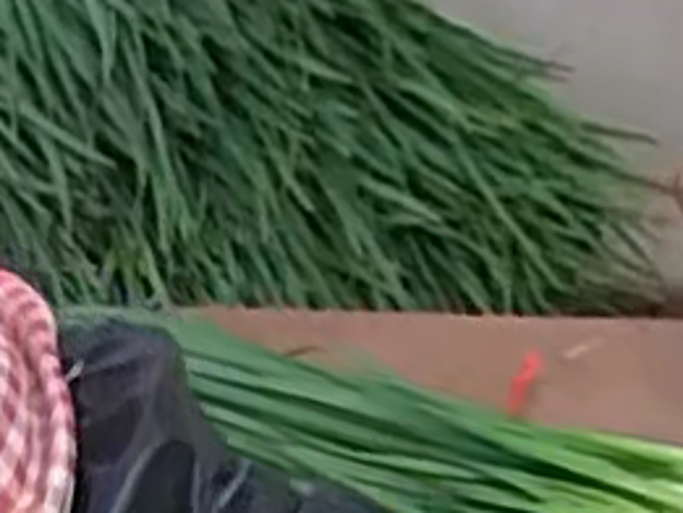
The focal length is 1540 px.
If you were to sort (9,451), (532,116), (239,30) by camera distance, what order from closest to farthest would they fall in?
(9,451) < (239,30) < (532,116)

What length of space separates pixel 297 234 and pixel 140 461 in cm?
63.7

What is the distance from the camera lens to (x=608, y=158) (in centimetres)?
100.5

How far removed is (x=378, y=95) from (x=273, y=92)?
6.4 centimetres

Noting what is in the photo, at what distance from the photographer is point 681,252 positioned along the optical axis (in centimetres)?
107.4

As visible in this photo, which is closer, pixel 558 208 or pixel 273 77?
pixel 273 77

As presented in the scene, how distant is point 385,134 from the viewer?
0.91 meters

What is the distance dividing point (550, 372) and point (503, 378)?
0.03 meters

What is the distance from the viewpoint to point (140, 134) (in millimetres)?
902

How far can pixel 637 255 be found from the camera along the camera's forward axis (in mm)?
1050

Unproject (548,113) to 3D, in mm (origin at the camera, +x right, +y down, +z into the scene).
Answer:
(129, -90, 986)

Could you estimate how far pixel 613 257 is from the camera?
1040 millimetres

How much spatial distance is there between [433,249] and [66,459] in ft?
2.15

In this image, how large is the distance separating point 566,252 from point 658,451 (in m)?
0.31

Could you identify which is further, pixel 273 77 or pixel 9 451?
pixel 273 77

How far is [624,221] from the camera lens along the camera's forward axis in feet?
3.36

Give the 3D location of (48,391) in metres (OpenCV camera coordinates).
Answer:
(-0.060, 0.028, 0.312)

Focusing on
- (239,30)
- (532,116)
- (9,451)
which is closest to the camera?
(9,451)

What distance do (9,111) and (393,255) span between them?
0.811 feet

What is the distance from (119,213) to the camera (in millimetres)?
915

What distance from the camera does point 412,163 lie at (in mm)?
915

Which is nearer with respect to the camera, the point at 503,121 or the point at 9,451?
the point at 9,451

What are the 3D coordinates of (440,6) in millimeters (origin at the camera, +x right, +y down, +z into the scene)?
(60, -153, 955)
